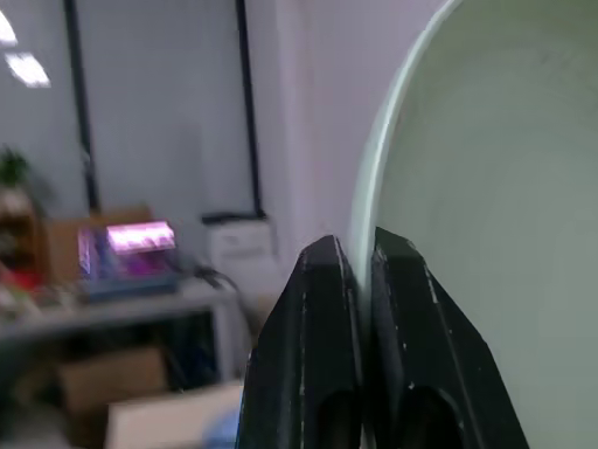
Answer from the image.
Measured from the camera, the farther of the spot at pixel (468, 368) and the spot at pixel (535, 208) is the spot at pixel (535, 208).
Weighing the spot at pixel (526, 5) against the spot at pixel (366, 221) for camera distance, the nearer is the spot at pixel (366, 221).
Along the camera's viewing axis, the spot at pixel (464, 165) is 12 cm out.
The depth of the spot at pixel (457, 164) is 12 cm.
